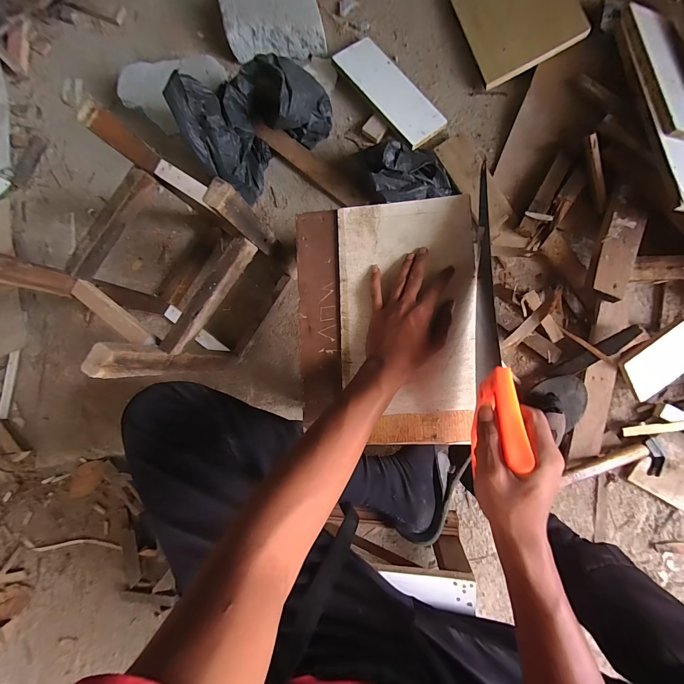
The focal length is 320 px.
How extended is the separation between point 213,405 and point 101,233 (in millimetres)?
302

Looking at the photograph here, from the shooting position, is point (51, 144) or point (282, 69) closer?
point (282, 69)

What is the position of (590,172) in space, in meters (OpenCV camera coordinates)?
(0.477, -0.326, 0.608)

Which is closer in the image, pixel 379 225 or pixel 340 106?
pixel 379 225

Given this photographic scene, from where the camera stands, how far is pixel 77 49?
77.8 cm

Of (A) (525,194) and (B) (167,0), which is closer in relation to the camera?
(A) (525,194)

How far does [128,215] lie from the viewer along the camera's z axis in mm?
494

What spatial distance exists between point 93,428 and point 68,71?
2.755ft

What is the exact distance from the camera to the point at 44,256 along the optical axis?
0.760 metres

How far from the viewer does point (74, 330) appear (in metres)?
0.743

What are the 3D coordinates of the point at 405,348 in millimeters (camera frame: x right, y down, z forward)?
(79, 7, 398)

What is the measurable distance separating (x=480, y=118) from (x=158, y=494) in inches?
35.11

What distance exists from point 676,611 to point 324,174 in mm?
891

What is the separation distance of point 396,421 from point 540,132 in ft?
2.199

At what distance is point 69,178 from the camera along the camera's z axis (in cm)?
76.3

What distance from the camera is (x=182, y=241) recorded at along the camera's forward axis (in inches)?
28.52

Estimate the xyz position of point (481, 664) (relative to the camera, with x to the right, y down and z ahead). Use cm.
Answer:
(15.4, 35.4, 35.9)

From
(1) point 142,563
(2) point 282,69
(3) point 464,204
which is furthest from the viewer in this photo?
(1) point 142,563

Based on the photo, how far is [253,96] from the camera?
0.618m

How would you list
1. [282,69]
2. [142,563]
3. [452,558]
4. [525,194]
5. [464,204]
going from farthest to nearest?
[142,563] > [525,194] > [282,69] > [452,558] > [464,204]

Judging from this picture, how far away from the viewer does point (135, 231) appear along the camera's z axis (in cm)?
75.4

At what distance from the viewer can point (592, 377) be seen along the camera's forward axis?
61.3 centimetres

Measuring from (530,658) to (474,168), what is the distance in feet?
2.426
